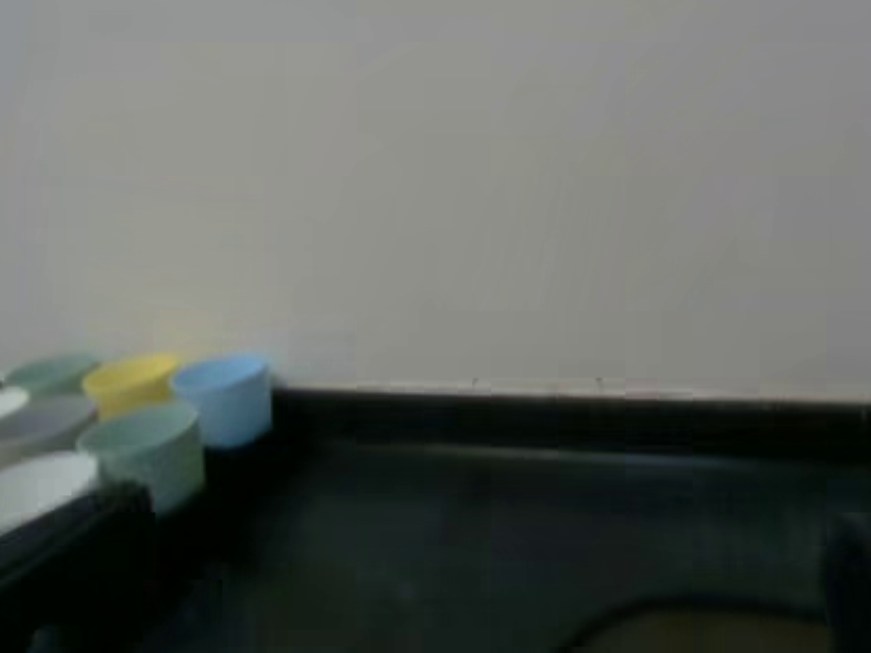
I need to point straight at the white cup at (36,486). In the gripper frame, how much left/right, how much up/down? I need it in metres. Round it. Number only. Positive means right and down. [-0.28, 0.23]
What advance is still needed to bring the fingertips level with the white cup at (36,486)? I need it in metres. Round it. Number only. 0.23
